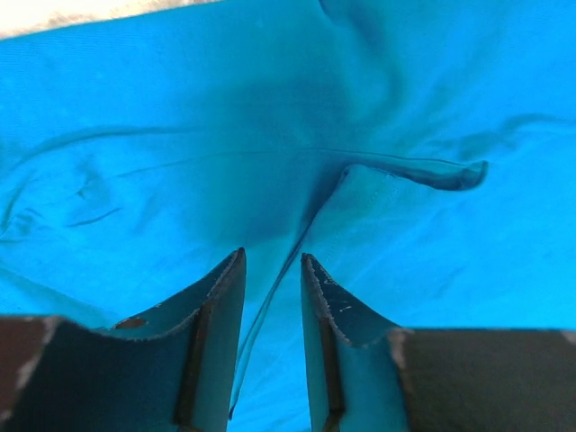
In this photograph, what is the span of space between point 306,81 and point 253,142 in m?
0.030

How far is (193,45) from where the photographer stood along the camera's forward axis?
11.5 centimetres

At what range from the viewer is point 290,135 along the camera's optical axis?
0.138m

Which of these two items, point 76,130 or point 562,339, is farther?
point 76,130

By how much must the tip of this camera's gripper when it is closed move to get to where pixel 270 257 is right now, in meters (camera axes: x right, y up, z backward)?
(-0.002, -0.002, -0.023)

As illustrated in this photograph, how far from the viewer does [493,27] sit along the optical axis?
12.8 centimetres

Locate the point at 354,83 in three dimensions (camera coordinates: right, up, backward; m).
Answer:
(0.024, 0.049, -0.128)

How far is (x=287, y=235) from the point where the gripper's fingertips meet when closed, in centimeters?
2.0

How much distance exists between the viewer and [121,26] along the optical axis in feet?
0.356

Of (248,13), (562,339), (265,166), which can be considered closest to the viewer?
(562,339)

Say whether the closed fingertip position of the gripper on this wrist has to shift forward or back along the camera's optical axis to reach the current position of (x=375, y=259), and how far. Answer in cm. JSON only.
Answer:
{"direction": "forward", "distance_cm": 3.7}

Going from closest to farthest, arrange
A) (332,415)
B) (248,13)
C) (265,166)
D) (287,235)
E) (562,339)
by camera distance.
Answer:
(562,339) < (332,415) < (248,13) < (265,166) < (287,235)

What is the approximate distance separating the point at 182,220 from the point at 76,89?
0.201 feet

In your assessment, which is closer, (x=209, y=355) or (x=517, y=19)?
(x=209, y=355)

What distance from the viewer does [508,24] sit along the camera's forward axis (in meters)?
0.128

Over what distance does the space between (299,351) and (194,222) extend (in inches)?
4.53

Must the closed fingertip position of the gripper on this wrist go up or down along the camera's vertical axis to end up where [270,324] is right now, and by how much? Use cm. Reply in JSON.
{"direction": "down", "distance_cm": 4.2}

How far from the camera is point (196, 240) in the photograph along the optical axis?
0.519 feet

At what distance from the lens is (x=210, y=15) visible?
0.111m

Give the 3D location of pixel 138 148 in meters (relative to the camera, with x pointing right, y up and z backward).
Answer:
(-0.055, 0.026, -0.130)

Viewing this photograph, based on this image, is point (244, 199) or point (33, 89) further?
point (244, 199)

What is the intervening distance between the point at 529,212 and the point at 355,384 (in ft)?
0.617

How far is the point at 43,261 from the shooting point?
0.150 meters

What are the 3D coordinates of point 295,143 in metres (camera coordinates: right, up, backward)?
(0.004, 0.030, -0.140)

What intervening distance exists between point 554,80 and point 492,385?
0.164 m

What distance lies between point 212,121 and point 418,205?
0.099 meters

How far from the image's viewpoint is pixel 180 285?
6.73 inches
